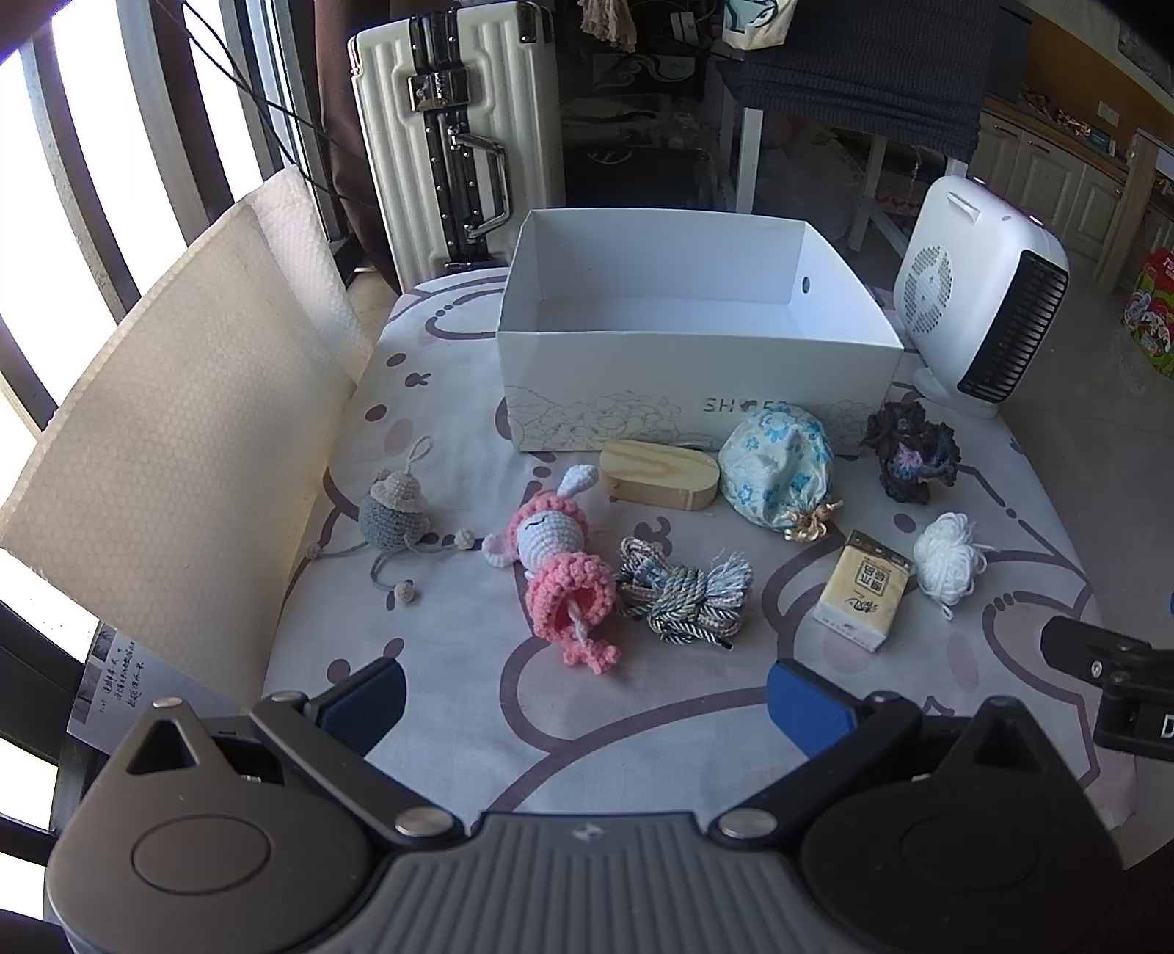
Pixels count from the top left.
Input: To shift a zoomed-in viewing window from the pink crochet doll over to the floral drawstring pouch, would the window move left or right?
Output: Right.
Input: If we want the floral drawstring pouch and the pink crochet doll less likely to touch, which way should the floral drawstring pouch be nudged sideways in the picture, right or left?
Output: Right.
Input: Is the grey crochet mouse farther from the right or left edge of the photo?
Output: Right.
